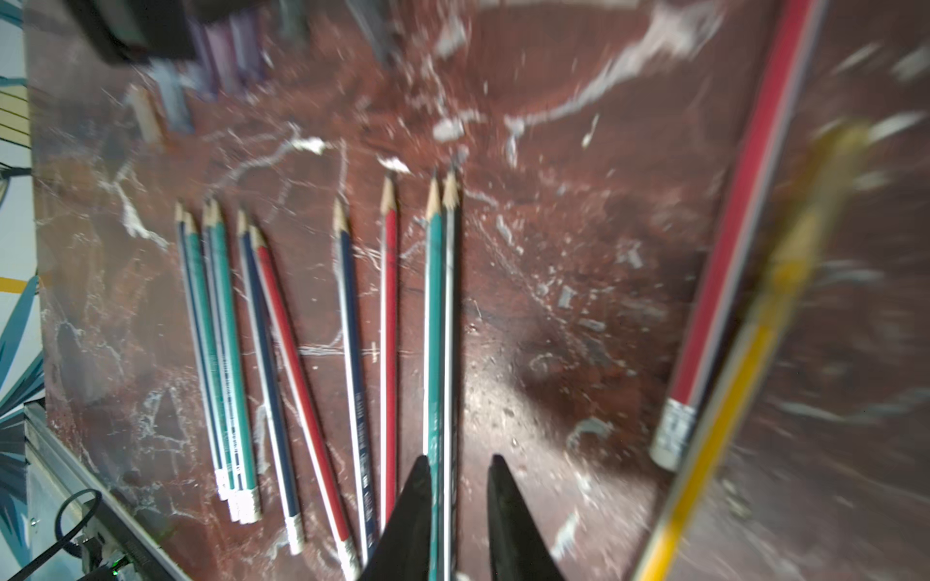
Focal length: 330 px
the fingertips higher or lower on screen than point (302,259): lower
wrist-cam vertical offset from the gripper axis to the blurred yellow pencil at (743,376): 1.1 inches up
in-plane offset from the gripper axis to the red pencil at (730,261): 2.9 inches to the right, 2.1 inches up
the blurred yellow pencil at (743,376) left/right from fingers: 3.0 inches to the right
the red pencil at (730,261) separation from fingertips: 3.6 inches
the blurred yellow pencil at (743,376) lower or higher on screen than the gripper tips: higher
